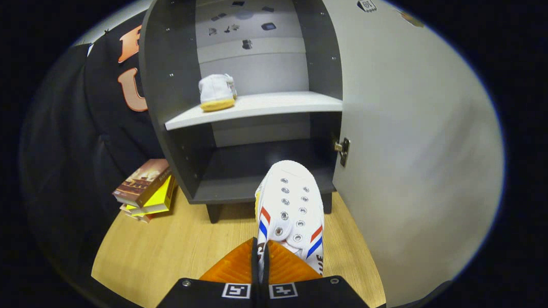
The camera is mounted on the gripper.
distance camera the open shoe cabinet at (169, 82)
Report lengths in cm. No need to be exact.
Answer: 26
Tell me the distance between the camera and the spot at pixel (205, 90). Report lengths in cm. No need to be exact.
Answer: 27
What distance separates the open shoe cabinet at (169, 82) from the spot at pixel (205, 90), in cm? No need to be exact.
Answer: 9
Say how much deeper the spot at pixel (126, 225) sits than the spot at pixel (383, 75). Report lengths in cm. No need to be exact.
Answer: 18
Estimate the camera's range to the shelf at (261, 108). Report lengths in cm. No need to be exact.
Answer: 28
